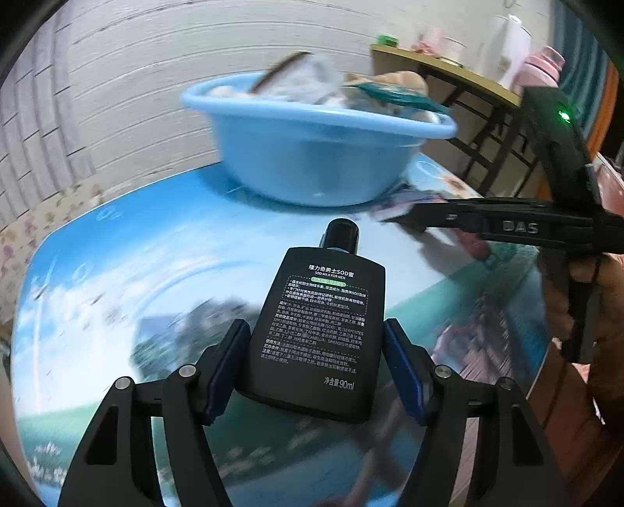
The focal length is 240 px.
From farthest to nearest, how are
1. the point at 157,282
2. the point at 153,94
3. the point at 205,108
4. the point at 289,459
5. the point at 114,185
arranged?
the point at 114,185 > the point at 153,94 > the point at 157,282 > the point at 205,108 > the point at 289,459

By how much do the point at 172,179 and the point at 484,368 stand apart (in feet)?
1.078

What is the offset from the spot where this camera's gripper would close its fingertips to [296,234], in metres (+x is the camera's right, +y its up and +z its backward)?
(-0.013, 0.054, -0.047)

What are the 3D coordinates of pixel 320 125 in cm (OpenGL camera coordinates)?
(0.4, 7.3, -11.5)

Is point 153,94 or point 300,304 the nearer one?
point 300,304

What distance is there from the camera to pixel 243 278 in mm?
148

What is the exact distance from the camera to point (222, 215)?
0.609 feet

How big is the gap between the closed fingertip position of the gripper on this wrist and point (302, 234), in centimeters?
7.2

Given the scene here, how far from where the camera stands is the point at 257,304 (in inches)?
5.39

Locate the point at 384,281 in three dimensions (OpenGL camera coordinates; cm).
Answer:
(3.8, -1.1, -12.4)

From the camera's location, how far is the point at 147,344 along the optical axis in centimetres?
10.9

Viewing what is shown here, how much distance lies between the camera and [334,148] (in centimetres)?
13.4

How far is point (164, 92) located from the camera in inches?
15.58

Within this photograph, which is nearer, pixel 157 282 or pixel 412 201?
pixel 157 282

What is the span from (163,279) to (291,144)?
4.78 inches

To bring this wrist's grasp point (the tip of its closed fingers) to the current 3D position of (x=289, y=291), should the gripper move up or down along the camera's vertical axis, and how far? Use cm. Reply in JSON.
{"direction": "up", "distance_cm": 2.0}

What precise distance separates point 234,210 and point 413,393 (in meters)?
0.181

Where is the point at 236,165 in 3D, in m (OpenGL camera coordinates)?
(-0.061, 0.076, -0.173)

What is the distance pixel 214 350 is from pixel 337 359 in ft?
0.161

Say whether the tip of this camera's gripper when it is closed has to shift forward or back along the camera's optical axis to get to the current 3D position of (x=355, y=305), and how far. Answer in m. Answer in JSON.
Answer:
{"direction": "back", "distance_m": 0.020}

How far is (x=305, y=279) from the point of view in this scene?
11.8 cm

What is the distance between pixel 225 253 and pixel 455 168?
5.695 ft

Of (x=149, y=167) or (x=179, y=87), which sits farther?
(x=149, y=167)

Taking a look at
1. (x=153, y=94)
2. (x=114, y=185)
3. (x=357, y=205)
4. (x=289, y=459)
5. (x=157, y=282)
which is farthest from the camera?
(x=114, y=185)

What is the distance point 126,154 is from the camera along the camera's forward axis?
44.8 centimetres

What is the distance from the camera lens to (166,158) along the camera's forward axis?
0.533 metres

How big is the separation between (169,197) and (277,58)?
0.564 m
